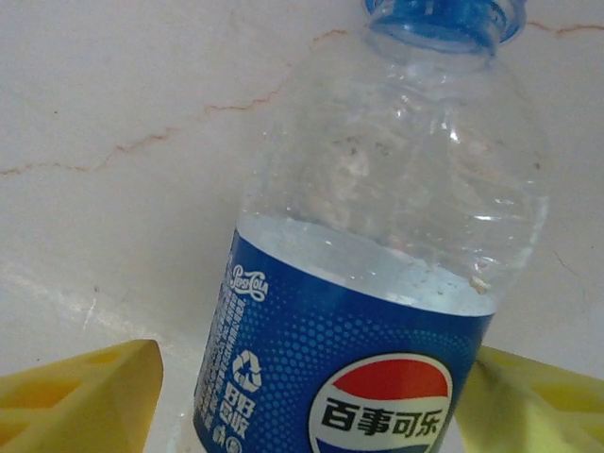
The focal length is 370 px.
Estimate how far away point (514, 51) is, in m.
0.102
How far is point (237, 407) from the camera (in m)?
0.071
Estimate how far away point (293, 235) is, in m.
0.068
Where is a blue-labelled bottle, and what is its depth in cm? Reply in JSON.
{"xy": [394, 200], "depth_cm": 9.7}
